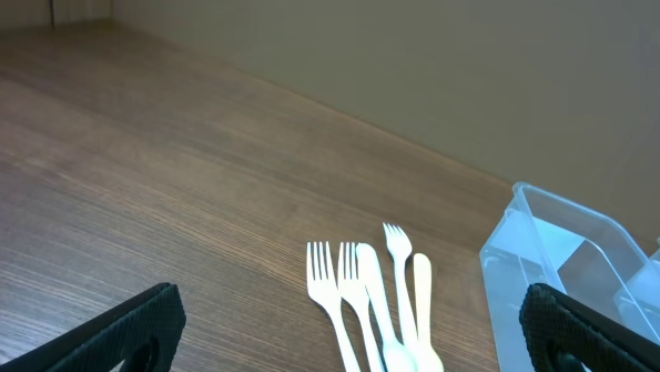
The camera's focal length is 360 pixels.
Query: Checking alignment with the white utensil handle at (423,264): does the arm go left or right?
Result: right
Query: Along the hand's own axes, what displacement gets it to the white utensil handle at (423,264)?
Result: 6.9 centimetres to the right / 17.5 centimetres down / 21.9 centimetres forward
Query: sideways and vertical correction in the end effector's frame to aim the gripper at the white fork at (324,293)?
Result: 2.6 centimetres to the left / 15.3 centimetres down
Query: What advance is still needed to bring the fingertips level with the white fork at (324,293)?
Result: 15.7 centimetres
